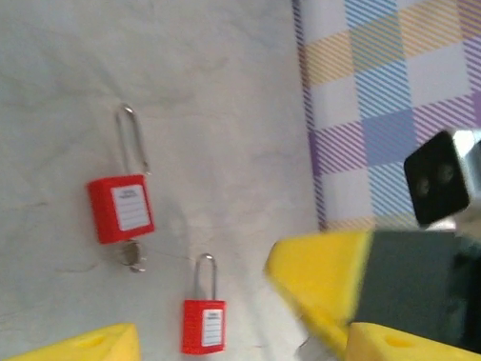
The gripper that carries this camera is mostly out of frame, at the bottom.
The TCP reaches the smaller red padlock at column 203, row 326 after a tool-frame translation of 3.2 cm to the left, 16.3 cm down and 17.2 cm forward.
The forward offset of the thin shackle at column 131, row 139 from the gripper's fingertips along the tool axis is 22.9 cm.
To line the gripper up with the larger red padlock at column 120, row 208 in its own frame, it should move 8.4 cm to the left and 4.5 cm down.
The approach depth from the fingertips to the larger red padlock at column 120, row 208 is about 16.4 cm.
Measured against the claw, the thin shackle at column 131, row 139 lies left.
